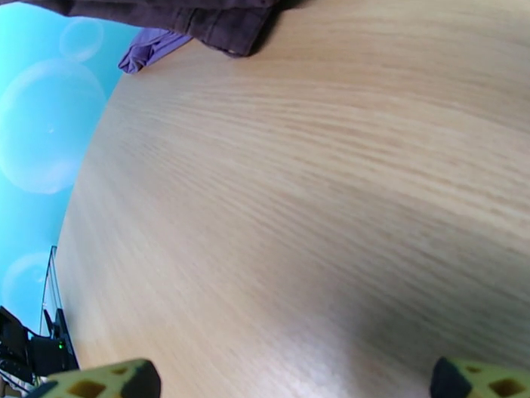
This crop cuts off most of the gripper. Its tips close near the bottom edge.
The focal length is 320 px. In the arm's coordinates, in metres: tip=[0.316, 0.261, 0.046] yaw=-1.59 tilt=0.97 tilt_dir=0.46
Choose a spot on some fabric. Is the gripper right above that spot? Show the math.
Fabric: pixel (225, 18)
Spot straight below the gripper: (351, 370)
Gap right in the image ≈ -0.056 m
Gap up in the image ≈ 0.220 m
Image right, in the arm's axes = (cos(yaw), sin(yaw)) = (cos(-1.59), sin(-1.59)) = (-0.019, -1.000)
Image up, in the arm's axes = (-sin(yaw), cos(yaw)) = (1.000, -0.019)
Move = gap right × image right + gap up × image up = -0.056 × (-0.019, -1.000) + 0.220 × (1.000, -0.019) = (0.221, 0.052) m
New position = tip + move = (0.316, 0.261) + (0.221, 0.052) = (0.537, 0.313) m
Length of the move = √(0.221² + 0.052²) = 0.227 m
Lined up (within 0.02 m)? 0.227 ≥ 0.02, so no
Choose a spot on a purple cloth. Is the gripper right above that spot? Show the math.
Purple cloth: pixel (152, 45)
Spot straight below the gripper: (351, 370)
Gap right in the image ≈ -0.228 m
Gap up in the image ≈ 0.350 m
Image right, in the arm's axes = (cos(yaw), sin(yaw)) = (cos(-1.59), sin(-1.59)) = (-0.019, -1.000)
Image up, in the arm's axes = (-sin(yaw), cos(yaw)) = (1.000, -0.019)
Move = gap right × image right + gap up × image up = -0.228 × (-0.019, -1.000) + 0.350 × (1.000, -0.019) = (0.354, 0.221) m
New position = tip + move = (0.316, 0.261) + (0.354, 0.221) = (0.670, 0.482) m
Length of the move = √(0.354² + 0.221²) = 0.417 m
Lined up (within 0.02 m)? 0.417 ≥ 0.02, so no
